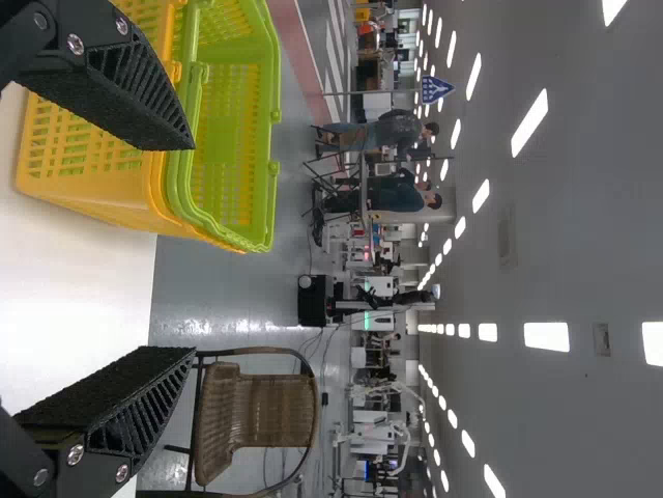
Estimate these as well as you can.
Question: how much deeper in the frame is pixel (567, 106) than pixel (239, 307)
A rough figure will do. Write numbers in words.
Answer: eighty-seven centimetres

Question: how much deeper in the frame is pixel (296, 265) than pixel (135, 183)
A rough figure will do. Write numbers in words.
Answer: four hundred twenty-four centimetres

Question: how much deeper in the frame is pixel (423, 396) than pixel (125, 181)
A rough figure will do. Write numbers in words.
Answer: seven hundred ninety centimetres

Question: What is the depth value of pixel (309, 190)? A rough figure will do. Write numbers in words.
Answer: five hundred twenty-nine centimetres

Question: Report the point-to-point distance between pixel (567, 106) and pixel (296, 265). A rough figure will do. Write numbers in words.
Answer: three hundred twelve centimetres

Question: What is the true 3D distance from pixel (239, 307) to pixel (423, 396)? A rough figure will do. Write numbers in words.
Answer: six hundred forty-four centimetres

